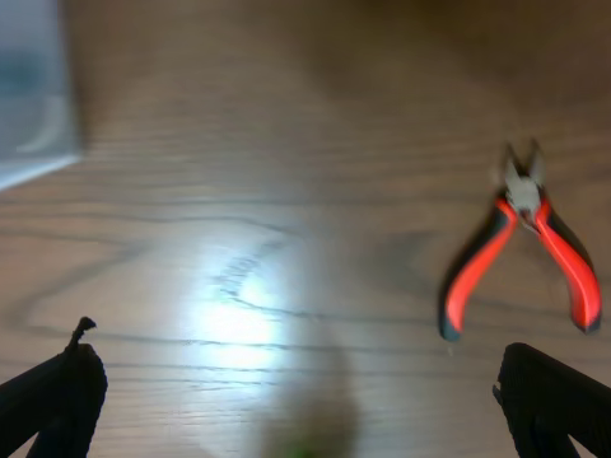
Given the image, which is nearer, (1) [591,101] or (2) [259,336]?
(1) [591,101]

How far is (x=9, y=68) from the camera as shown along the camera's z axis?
0.694ft

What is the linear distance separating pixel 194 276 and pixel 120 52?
0.126 m

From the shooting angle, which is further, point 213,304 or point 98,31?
point 213,304

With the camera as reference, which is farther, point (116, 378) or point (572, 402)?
point (116, 378)

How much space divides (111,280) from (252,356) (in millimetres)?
97

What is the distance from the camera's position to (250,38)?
20.1cm

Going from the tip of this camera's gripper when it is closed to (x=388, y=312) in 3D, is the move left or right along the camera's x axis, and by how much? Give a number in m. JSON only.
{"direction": "right", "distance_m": 0.050}

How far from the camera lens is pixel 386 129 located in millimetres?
210

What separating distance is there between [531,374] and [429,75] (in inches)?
6.24

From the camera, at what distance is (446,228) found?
0.223m

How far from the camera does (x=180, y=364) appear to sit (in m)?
0.258

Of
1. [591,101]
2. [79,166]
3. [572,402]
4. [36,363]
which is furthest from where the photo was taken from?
[36,363]

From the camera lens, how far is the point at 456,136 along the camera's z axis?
21.0 cm

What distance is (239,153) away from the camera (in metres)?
0.218

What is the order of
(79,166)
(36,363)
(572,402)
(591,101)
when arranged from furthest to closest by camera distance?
(36,363) → (79,166) → (591,101) → (572,402)

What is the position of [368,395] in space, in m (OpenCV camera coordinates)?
(0.039, 0.103, 0.256)

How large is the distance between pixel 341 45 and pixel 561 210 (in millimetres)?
143

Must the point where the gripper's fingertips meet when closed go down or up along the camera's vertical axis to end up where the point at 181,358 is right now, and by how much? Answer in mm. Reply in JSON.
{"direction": "down", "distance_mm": 46}

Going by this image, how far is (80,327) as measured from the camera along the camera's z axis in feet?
0.834

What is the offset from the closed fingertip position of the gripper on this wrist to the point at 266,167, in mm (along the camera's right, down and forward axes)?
(-19, -67, 124)

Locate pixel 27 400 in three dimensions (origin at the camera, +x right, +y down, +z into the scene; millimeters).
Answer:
(-47, 29, 68)

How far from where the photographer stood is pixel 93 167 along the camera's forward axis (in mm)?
224

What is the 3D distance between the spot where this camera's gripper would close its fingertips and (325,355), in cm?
16.1

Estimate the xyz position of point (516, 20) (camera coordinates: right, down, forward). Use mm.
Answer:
(99, -98, 194)

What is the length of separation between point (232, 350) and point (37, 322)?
12.5cm

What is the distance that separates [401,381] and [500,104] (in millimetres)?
166
